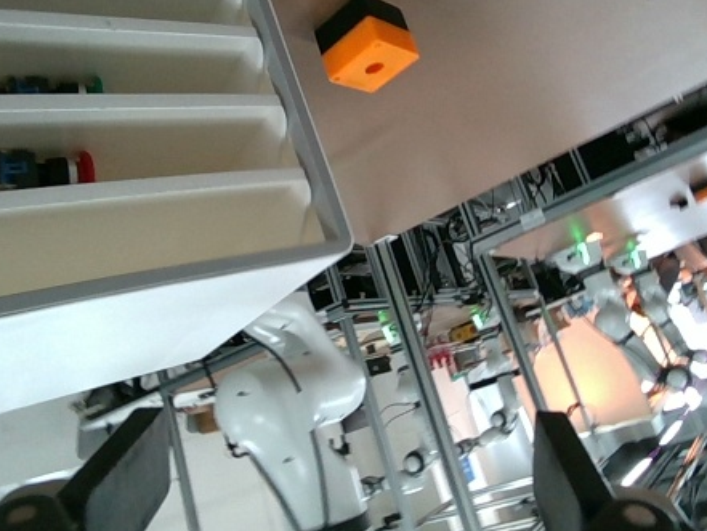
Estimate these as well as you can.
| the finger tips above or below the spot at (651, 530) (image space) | above |
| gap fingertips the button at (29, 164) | 0.38 metres |
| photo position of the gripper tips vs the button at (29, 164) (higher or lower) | lower |
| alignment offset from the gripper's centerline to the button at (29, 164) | left 0.24 metres; up 0.07 metres |
